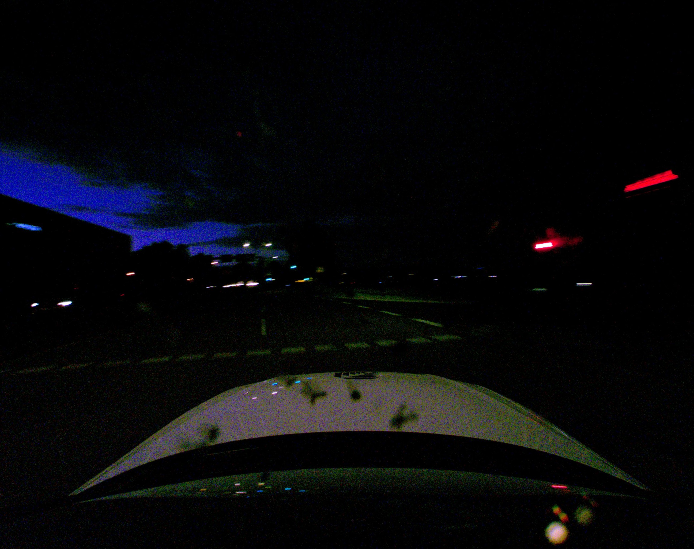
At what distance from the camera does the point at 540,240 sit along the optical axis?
12.3 metres

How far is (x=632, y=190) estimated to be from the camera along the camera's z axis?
158 inches

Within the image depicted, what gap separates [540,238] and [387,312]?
833cm

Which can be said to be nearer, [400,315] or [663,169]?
[663,169]

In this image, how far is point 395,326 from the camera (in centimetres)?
760

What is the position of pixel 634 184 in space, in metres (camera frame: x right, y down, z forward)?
(4.56, -1.41, 4.18)

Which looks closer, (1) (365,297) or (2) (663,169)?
(2) (663,169)

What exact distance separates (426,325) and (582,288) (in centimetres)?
1230

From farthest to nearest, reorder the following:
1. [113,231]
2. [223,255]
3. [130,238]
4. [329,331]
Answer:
1. [130,238]
2. [113,231]
3. [223,255]
4. [329,331]

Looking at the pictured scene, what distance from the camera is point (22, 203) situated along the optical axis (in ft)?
134

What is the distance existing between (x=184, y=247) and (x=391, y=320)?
245 feet

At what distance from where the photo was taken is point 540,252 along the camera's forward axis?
12.2m

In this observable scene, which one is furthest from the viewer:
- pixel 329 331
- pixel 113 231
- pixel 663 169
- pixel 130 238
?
pixel 130 238

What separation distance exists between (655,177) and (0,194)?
65618 mm

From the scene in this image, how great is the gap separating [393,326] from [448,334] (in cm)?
172

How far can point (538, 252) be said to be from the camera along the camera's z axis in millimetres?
12143

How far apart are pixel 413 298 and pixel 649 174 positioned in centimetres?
1190

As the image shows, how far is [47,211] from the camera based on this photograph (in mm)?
45233

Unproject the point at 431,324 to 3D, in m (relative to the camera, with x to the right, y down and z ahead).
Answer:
(2.33, 1.50, 7.65)

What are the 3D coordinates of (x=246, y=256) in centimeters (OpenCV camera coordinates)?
(-2230, -347, 5505)

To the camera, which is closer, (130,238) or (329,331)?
(329,331)

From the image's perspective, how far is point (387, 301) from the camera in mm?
16092

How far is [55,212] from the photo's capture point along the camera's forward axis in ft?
153
